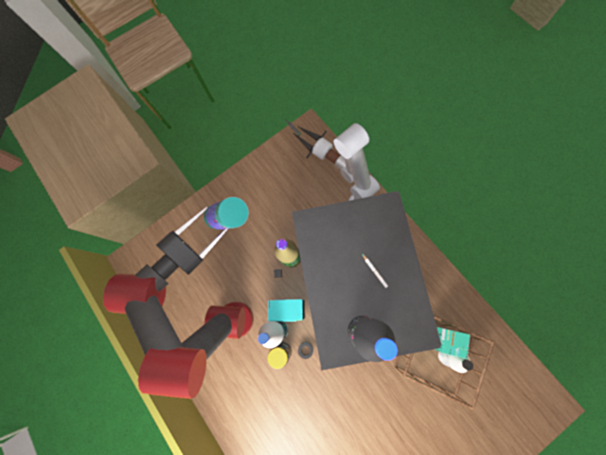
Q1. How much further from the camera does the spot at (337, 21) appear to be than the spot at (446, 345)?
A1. Roughly 61.9 in farther from the camera.

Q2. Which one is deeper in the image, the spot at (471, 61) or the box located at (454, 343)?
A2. The spot at (471, 61) is the more distant one.

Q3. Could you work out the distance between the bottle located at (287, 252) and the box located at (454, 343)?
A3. It comes to 21.9 in.

